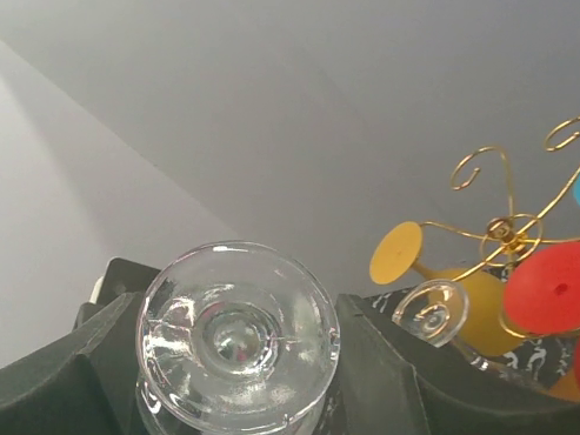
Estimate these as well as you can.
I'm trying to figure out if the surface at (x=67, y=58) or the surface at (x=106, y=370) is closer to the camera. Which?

the surface at (x=106, y=370)

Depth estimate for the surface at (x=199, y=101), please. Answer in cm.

approximately 84.4 cm

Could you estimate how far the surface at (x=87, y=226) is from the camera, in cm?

approximately 86.9 cm

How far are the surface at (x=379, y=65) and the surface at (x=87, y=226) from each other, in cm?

approximately 54.7 cm

